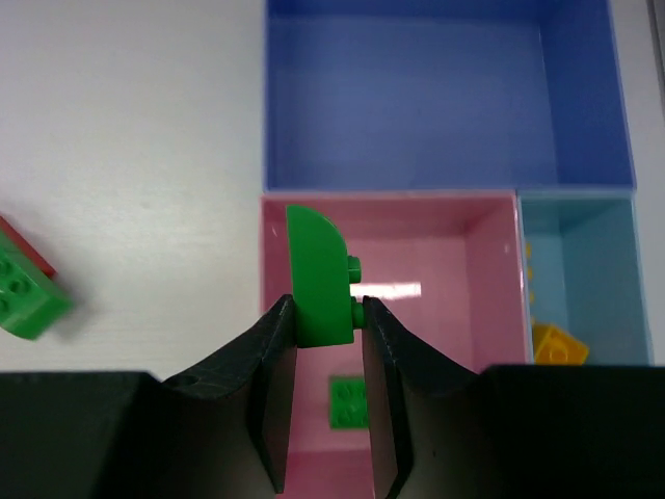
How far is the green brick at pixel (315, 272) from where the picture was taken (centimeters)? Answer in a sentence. In this image, the depth of the green brick at pixel (315, 272) is roughly 13.3 cm.
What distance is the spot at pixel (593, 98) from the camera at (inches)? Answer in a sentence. The z-distance from the camera to the spot at pixel (593, 98) is 11.0 in.
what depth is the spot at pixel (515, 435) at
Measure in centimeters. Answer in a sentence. In camera coordinates, the spot at pixel (515, 435) has a depth of 3.0 cm.
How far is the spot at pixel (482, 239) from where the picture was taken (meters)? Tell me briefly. The depth of the spot at pixel (482, 239) is 0.280 m.
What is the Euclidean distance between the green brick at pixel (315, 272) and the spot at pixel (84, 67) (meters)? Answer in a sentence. In the real scene, the green brick at pixel (315, 272) and the spot at pixel (84, 67) are separated by 0.290 m, point to point.
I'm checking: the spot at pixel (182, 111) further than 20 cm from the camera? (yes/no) Yes
